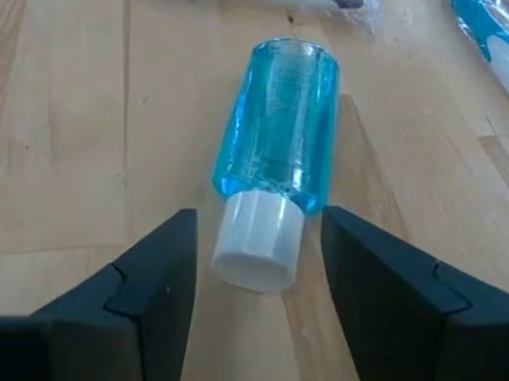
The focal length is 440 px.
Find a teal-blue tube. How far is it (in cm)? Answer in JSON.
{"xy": [277, 148], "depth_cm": 13.0}
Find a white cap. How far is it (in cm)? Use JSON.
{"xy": [255, 258], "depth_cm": 10.9}
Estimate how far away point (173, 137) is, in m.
0.156
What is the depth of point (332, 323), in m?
0.120
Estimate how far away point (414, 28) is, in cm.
20.8
